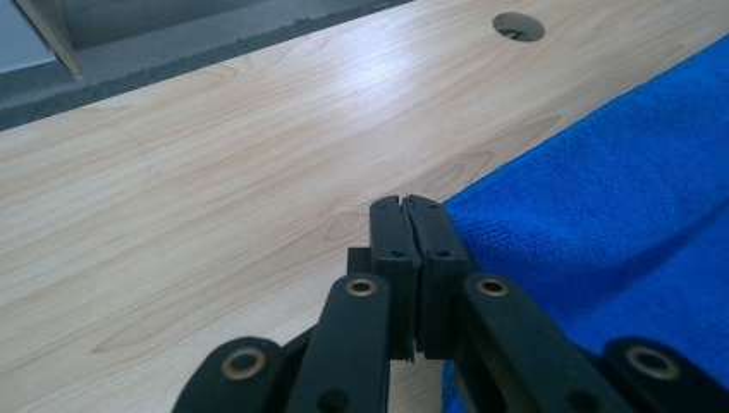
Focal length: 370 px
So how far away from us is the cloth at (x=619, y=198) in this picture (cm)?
15.8 centimeters.
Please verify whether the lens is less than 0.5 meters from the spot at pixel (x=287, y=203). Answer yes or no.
Yes.
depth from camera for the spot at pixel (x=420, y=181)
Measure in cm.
24.2 centimeters.
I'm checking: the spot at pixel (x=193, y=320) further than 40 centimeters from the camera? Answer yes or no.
No.
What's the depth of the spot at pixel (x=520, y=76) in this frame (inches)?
12.1 inches.
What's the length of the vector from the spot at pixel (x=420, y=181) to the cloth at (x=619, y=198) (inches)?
4.4 inches.
